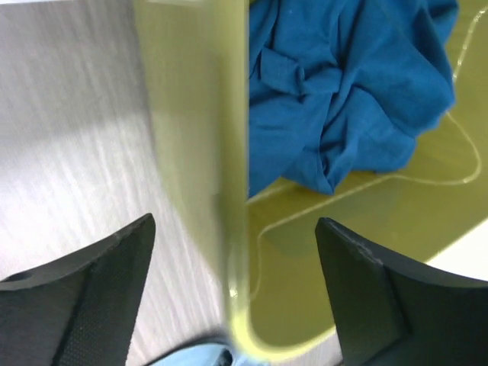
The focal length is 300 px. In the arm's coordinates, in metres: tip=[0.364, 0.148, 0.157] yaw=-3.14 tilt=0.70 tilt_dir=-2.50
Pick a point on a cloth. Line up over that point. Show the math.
Cloth: at (386, 65)
Spot straight below the gripper: (145, 141)
Offset right in the picture: about 0.192 m
Offset up in the picture: about 0.058 m
Picture right, in the arm's axes = (cos(yaw), sin(yaw)) = (cos(-3.14), sin(-3.14)) = (-1.000, -0.002)
Picture up, in the arm's axes = (-sin(yaw), cos(yaw)) = (0.002, -1.000)
Move = offset right * picture right + offset up * picture up = 0.192 * (-1.000, -0.002) + 0.058 * (0.002, -1.000) = (-0.192, -0.058) m
Goal = tip + move = (0.364, 0.148) + (-0.192, -0.058) = (0.172, 0.090) m
Distance to move = sqrt((-0.192)^2 + (-0.058)^2) = 0.201 m
Lined up before the move (within 0.02 m)? 0.201 >= 0.02, so no
